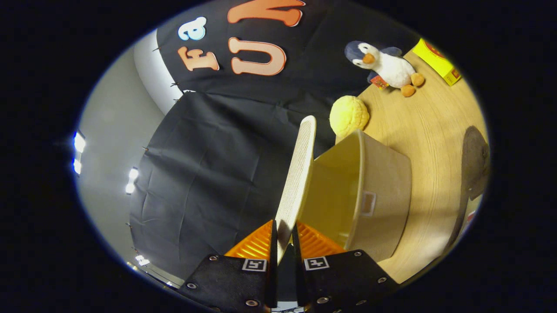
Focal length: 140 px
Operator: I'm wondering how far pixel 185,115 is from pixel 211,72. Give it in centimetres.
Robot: 46.6
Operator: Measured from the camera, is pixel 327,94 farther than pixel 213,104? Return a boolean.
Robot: False
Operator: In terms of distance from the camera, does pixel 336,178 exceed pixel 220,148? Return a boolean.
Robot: False
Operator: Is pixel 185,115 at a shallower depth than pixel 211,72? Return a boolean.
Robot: False
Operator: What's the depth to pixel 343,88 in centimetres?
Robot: 63.2
